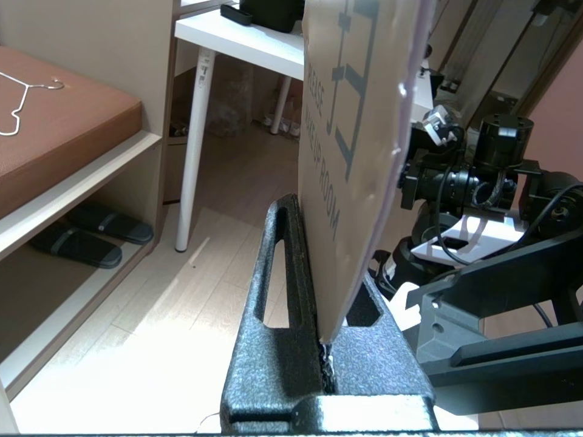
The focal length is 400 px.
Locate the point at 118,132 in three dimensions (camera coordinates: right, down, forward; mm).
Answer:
(-418, -207, 923)

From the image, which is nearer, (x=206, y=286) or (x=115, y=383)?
(x=115, y=383)

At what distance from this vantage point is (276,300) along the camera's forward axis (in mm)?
1247

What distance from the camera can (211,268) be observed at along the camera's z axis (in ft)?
4.203

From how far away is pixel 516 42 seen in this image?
2562mm

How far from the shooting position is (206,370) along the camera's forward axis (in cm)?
100.9

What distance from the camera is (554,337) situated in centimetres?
20.3

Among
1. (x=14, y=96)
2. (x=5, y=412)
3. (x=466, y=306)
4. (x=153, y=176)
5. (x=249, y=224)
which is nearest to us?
(x=466, y=306)

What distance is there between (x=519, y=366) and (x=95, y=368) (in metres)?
0.976

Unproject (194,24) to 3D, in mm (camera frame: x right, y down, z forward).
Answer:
(-218, -434, 872)

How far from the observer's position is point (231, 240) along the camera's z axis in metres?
1.405

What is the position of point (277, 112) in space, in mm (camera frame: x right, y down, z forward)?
(-77, -558, 2088)

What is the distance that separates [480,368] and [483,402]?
2.4cm

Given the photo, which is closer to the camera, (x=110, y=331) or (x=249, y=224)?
(x=110, y=331)

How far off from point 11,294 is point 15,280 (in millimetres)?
44

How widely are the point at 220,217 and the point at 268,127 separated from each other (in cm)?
83.6

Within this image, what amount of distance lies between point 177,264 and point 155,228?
137 mm

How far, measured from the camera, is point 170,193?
143.7 centimetres

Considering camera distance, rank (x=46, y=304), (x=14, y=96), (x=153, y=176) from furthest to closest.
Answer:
(x=153, y=176), (x=46, y=304), (x=14, y=96)

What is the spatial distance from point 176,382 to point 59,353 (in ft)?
0.967

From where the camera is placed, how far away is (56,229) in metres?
1.086

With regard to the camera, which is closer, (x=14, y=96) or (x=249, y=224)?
(x=14, y=96)

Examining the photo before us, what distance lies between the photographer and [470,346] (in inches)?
8.99
